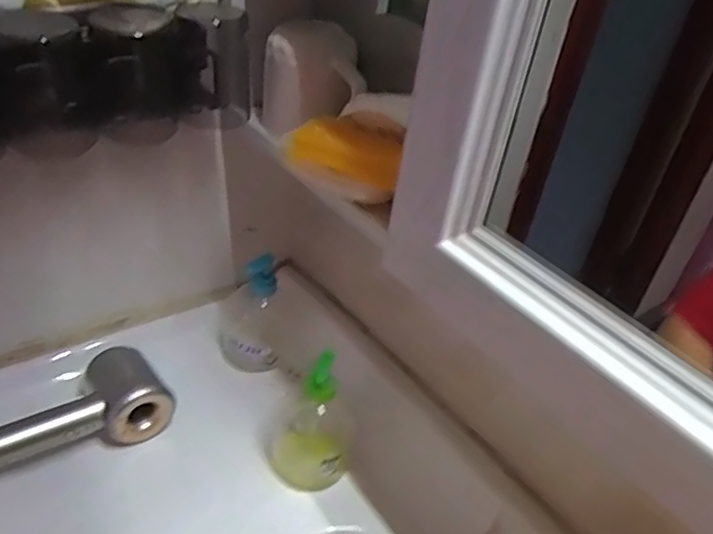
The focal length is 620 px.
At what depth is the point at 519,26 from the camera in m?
0.334

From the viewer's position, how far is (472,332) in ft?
2.230

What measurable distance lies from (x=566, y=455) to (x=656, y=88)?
4.164ft

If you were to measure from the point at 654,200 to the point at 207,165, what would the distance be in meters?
1.456

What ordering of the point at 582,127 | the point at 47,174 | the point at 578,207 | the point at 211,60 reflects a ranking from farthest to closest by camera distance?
1. the point at 578,207
2. the point at 582,127
3. the point at 211,60
4. the point at 47,174

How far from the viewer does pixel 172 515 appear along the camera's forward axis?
66.4 cm

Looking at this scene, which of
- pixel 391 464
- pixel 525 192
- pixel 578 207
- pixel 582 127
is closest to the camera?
pixel 391 464

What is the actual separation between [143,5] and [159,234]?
0.278 metres

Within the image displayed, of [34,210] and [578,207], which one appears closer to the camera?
[34,210]

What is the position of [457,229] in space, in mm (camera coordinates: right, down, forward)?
(66, -24, 408)

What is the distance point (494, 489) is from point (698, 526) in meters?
0.188

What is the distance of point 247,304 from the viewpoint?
76.6 cm

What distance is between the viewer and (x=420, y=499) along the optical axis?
2.132ft

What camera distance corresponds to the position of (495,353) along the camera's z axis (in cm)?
66.8

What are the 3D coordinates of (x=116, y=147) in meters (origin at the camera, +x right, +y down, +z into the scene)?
(-0.221, -0.110, 0.568)

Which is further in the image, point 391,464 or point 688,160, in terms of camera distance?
point 688,160

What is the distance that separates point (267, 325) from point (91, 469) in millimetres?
258

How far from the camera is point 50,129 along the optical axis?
54.8cm

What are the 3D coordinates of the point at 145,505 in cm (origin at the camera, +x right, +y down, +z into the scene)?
(-23.3, 26.3, 66.0)

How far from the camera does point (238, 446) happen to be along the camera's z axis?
723 mm

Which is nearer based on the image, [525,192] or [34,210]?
[34,210]

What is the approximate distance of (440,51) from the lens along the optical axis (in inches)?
14.78

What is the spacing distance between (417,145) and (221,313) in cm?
46.5
